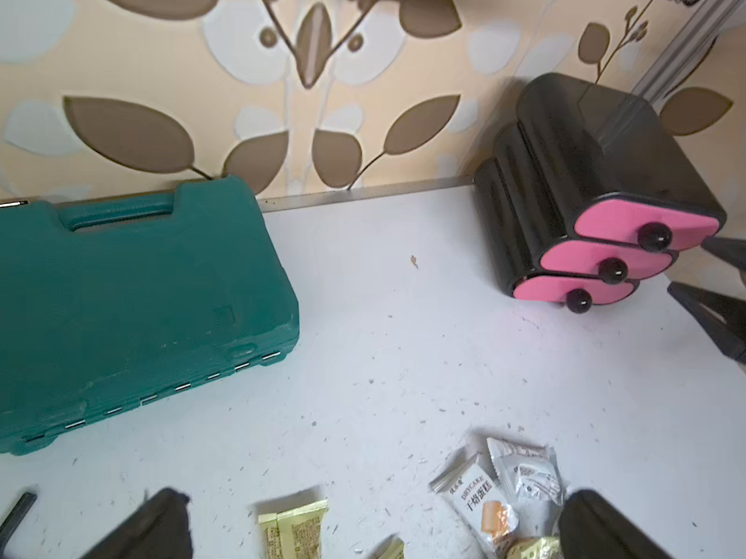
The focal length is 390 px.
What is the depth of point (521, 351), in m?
0.478
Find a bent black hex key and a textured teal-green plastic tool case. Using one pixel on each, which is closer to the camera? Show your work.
Bent black hex key: at (2, 540), depth ≈ 26.0 cm
Textured teal-green plastic tool case: at (112, 315), depth ≈ 30.7 cm
Depths: 26.0 < 30.7
Closer to the camera: bent black hex key
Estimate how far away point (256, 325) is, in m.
0.337
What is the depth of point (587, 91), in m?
0.471
